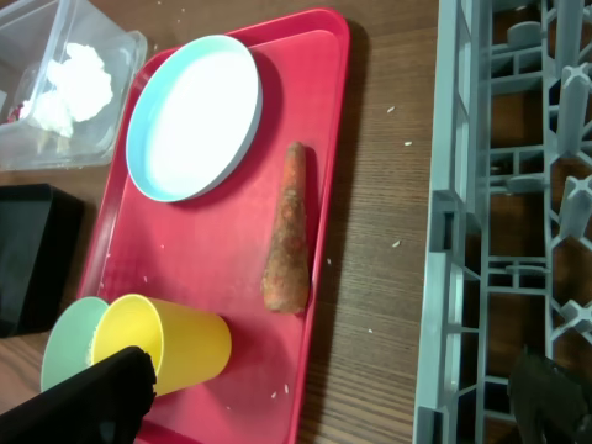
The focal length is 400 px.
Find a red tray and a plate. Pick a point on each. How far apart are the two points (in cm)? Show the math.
Red tray: at (175, 252), depth ≈ 40.0 cm
Plate: at (194, 122), depth ≈ 43.3 cm
Gap across the image ≈ 13.8 cm
Depth gap = 43.3 - 40.0 = 3.3 cm
Total distance = sqrt(gap across the image^2 + depth gap^2) = sqrt(13.8^2 + 3.3^2) = 14.2 cm
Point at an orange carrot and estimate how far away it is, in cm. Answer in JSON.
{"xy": [285, 279], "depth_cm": 29.2}
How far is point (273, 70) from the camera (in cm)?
39.8
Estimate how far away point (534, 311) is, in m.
0.24
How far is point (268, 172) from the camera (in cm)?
36.8
